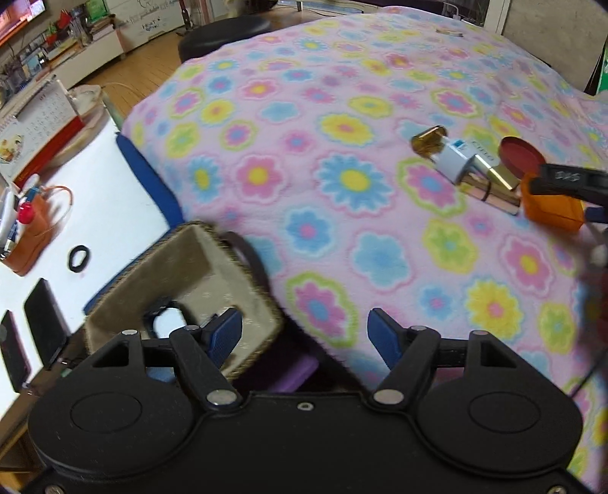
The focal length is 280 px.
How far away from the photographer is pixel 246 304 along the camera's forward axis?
35.3 cm

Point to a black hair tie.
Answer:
[79, 258]

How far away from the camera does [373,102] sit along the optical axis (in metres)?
0.329

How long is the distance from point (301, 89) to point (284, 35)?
29.3 cm

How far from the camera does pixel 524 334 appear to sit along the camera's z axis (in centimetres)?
18.8

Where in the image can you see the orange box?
(550, 205)

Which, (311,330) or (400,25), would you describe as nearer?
(311,330)

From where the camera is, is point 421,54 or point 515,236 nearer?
point 515,236

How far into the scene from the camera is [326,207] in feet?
0.868

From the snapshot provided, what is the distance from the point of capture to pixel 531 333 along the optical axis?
18.7cm

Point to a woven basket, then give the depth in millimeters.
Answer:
[212,273], 391 millimeters

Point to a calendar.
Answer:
[42,125]

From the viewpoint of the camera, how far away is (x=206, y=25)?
872 millimetres

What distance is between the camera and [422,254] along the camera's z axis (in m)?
0.235

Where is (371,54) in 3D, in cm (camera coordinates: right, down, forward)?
(12.0, -36.3, 43.2)

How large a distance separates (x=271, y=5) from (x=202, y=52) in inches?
66.36

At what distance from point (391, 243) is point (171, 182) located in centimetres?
32.3

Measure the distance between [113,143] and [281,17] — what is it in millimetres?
1971

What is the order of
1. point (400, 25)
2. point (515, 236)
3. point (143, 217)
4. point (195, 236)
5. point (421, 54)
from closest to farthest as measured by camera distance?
point (515, 236) → point (195, 236) → point (143, 217) → point (421, 54) → point (400, 25)

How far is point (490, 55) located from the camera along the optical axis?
40.8 centimetres

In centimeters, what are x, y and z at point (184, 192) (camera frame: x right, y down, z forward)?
(-16.8, -7.5, 35.7)

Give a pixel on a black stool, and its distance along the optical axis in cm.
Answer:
(224,34), 78.3 cm

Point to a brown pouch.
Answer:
[34,231]
